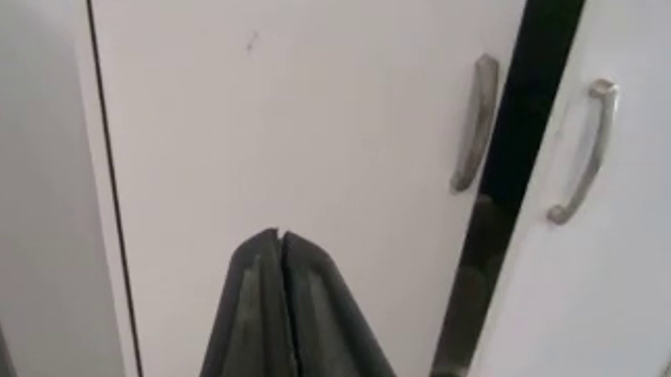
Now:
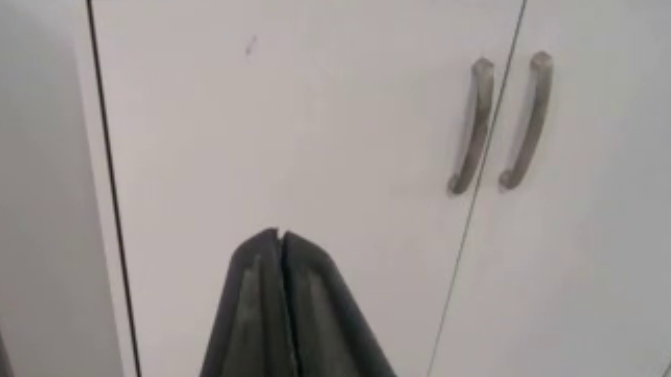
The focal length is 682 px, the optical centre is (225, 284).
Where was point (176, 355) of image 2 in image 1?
[175, 349]
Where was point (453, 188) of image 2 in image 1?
[456, 185]
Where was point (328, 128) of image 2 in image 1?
[329, 125]
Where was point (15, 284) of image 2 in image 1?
[16, 281]
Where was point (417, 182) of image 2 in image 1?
[418, 180]
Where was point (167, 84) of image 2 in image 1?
[168, 81]
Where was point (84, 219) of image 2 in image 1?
[84, 216]
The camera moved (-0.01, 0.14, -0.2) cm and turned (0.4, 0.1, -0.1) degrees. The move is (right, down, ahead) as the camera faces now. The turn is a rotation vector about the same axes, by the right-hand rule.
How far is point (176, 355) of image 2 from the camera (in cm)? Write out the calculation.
Same point in image 1: (175, 349)
Lens distortion: small
Corrected for the turn = (175, 349) rotated by (-0.4, -0.1, 0.1) degrees = (174, 354)
Disparity in x = 174 - 176 = -2 px, too small to triangulate
Depth by eye ≈ 44.9 cm
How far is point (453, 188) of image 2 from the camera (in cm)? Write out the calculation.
Same point in image 1: (456, 185)
Lens distortion: small
Corrected for the turn = (456, 185) rotated by (-0.4, -0.1, 0.1) degrees = (455, 190)
Disparity in x = 455 - 453 = 2 px, too small to triangulate
Depth by eye ≈ 38.8 cm
